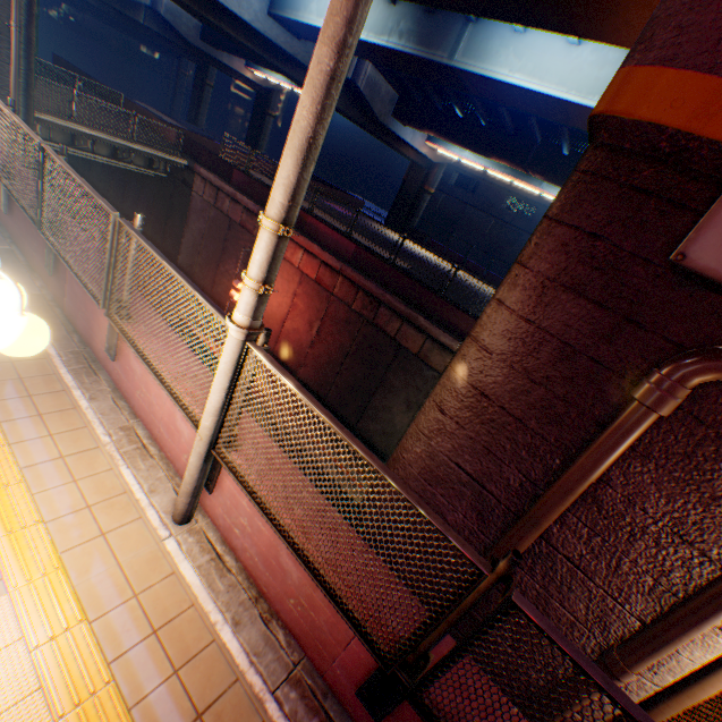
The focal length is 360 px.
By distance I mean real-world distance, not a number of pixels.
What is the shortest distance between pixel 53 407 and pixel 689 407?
20.2ft

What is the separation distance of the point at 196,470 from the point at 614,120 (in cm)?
445

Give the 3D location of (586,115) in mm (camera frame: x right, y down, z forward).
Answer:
(6778, -7388, 10898)

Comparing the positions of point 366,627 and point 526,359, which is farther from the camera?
point 526,359

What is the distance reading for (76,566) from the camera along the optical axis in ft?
10.0

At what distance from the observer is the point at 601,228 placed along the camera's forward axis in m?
2.81

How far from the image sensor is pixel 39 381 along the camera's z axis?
174 inches

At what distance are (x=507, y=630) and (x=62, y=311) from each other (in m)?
7.27

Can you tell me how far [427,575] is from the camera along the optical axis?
4.14 metres

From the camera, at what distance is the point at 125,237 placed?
3776 mm

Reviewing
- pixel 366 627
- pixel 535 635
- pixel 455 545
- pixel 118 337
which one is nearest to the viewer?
pixel 455 545

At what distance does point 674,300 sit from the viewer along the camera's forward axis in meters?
2.62

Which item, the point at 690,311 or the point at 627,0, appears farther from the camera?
the point at 627,0

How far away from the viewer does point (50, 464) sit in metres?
3.66

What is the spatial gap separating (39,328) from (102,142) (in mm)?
21319

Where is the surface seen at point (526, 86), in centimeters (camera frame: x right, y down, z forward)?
(511, -846, 1118)

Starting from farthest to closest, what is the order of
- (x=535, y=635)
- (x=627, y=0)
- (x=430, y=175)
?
(x=430, y=175), (x=627, y=0), (x=535, y=635)

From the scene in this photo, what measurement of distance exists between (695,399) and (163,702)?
14.5 feet

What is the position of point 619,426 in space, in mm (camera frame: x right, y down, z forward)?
(1871, 476, 2628)

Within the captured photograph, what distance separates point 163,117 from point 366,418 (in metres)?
36.6

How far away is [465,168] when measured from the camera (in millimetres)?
43581

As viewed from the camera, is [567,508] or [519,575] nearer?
[567,508]

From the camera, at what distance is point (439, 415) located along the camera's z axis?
151 inches
